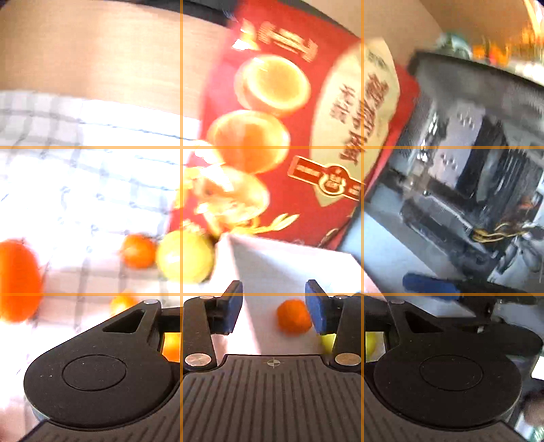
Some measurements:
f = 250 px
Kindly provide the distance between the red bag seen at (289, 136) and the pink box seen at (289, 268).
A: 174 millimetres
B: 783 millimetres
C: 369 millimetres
A
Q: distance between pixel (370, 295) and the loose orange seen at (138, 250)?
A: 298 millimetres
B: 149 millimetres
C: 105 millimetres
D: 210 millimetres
A
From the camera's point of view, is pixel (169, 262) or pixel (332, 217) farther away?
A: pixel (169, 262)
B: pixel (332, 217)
B
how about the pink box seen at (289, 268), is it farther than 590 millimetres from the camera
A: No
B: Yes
A
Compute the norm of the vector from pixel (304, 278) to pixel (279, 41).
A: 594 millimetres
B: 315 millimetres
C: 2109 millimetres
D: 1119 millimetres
B
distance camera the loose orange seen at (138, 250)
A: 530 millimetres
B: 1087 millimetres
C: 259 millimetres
C
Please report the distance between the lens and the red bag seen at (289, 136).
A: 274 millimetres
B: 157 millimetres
A
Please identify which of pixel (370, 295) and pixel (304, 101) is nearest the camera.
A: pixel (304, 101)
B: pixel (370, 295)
A
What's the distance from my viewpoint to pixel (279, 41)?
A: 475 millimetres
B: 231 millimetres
B
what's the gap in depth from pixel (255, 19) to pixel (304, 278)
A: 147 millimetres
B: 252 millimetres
A
